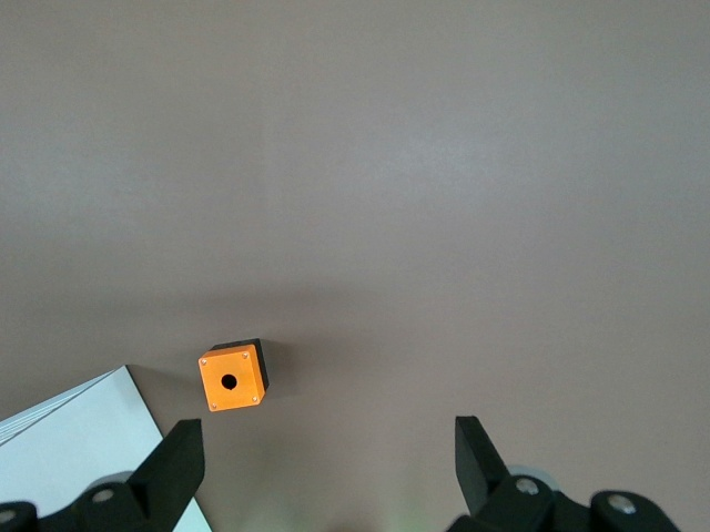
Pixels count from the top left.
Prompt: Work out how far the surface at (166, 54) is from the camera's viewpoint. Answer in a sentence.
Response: It's 59.2 centimetres away.

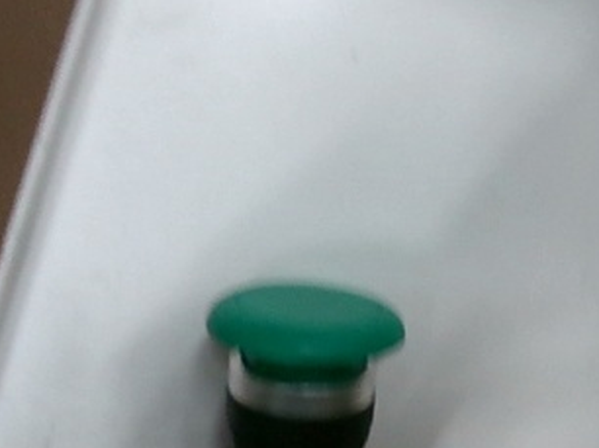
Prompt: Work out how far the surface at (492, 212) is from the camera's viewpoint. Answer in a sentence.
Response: It's 22.2 centimetres away.

